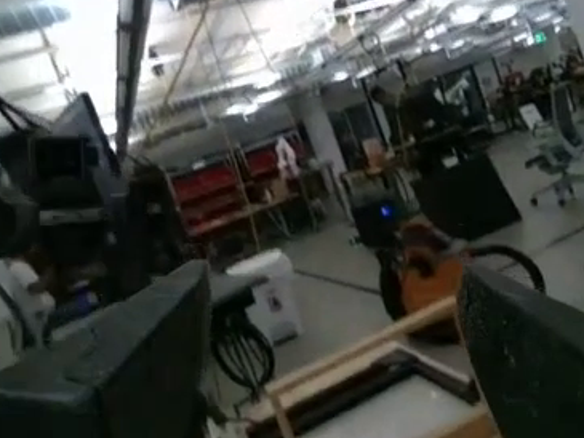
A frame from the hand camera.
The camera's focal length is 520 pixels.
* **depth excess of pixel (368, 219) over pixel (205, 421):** 5.24 m.
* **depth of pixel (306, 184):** 6.00 m.
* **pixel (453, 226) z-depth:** 5.23 m.
